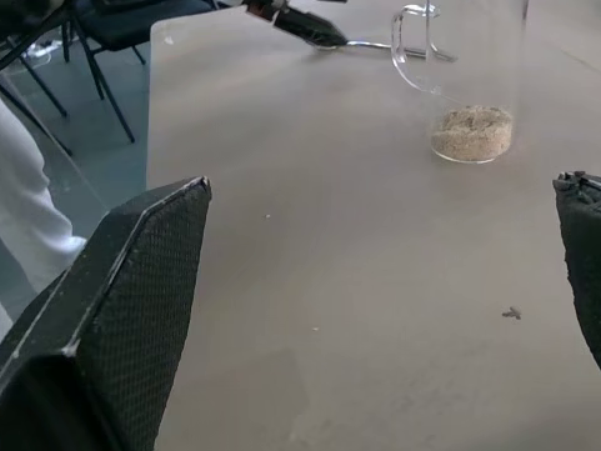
**Question:** camera to the little oatmeal distance pls
[millimeters]
**Answer:** 327 mm

**Question:** Would you mind estimating how wide the little oatmeal is? [millimeters]
**Answer:** 38 mm

**Question:** If you measured the little oatmeal with a tape, what would you get along its longest side? [millimeters]
**Answer:** 54 mm

